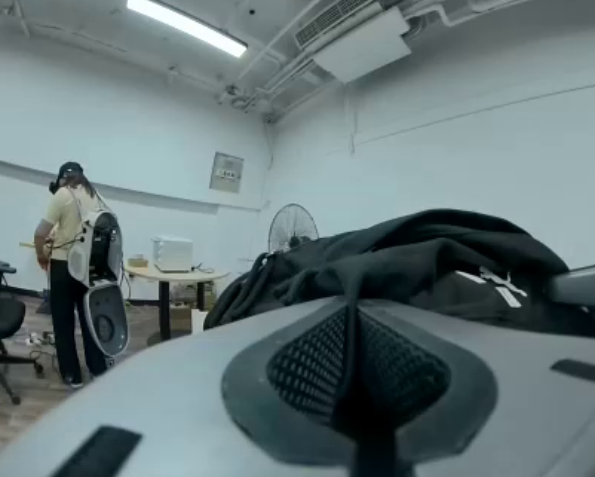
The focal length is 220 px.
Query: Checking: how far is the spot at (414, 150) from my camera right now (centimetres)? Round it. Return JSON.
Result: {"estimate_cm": 169}
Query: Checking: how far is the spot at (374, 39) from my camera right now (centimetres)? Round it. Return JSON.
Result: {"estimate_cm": 140}
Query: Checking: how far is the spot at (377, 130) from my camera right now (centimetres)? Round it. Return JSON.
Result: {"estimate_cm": 200}
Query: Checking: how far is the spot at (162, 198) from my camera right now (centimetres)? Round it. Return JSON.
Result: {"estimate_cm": 306}
